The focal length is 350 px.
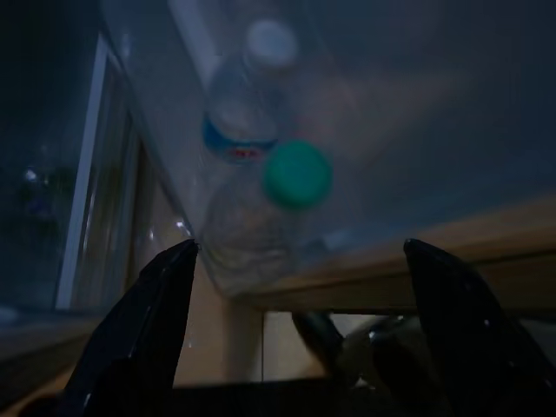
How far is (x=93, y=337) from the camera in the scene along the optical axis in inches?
2.75

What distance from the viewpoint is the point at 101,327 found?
2.81 inches

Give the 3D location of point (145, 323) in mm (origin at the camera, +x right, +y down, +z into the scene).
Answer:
(-28, 24, 72)

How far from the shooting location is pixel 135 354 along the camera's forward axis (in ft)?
0.216

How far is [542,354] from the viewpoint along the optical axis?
68 mm

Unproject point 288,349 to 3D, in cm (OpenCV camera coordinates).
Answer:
(2.0, 31.4, 78.3)

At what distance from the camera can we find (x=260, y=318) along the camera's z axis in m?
0.783

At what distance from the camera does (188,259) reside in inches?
3.94

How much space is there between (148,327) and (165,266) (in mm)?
19

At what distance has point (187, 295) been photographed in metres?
0.101

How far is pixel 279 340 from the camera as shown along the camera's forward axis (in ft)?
2.563

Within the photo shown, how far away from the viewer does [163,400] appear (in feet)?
0.273

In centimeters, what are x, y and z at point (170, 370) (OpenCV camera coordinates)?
(-2.8, 4.1, 8.8)
